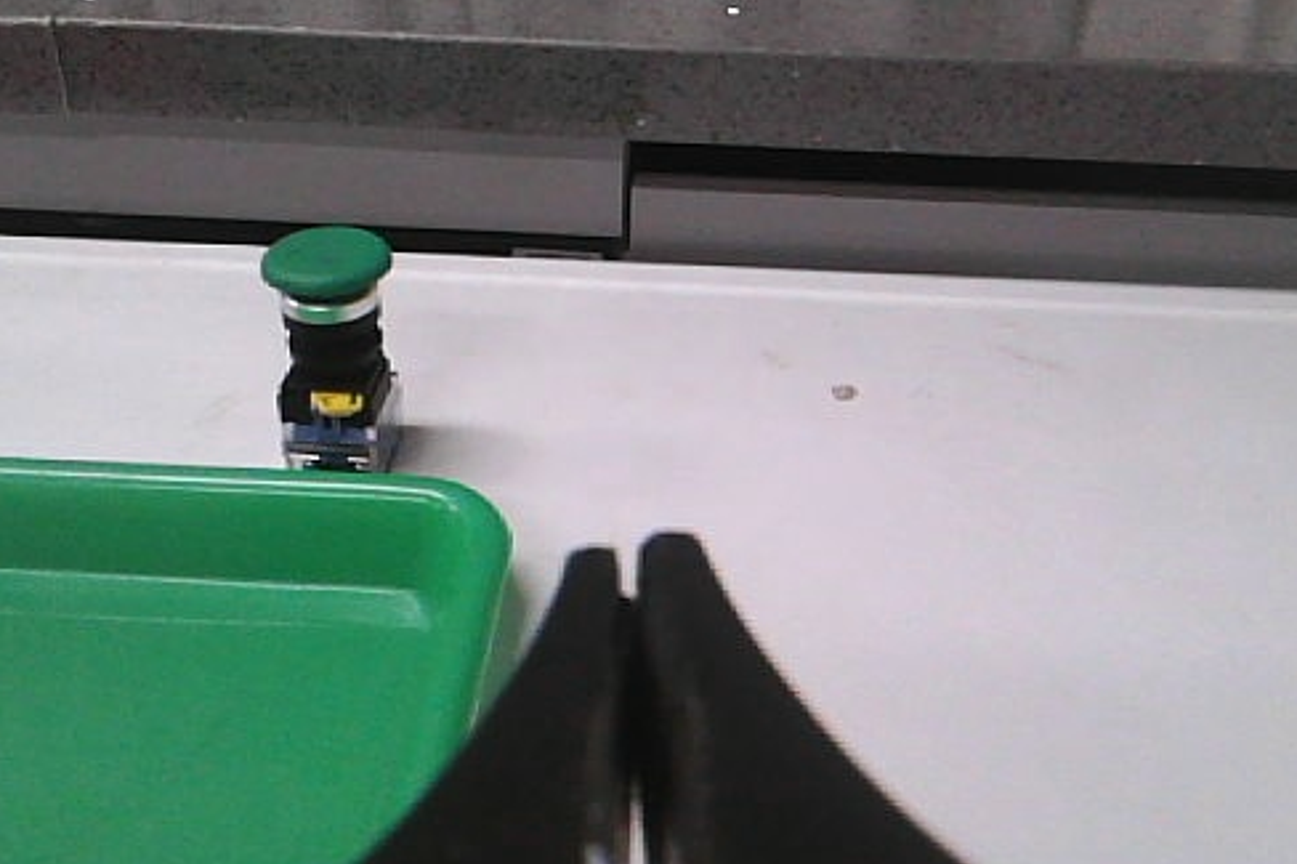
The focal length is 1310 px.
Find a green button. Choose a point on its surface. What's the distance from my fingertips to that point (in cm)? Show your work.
Where the fingertips would meet: pixel (655, 642), depth ≈ 11.7 cm
Green button: pixel (330, 261), depth ≈ 38.6 cm
Forward = object depth - fingertip depth = 38.6 - 11.7 = 26.9 cm
Right of the fingertips ≈ -8.9 cm
Down from the fingertips ≈ -3.8 cm
Straight-line distance = √(forward² + right² + down²) = √(26.9² + (-8.9)² + (-3.8)²) = 28.6 cm
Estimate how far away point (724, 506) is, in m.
0.41
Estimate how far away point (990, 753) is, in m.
0.33
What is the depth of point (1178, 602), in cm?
37.8
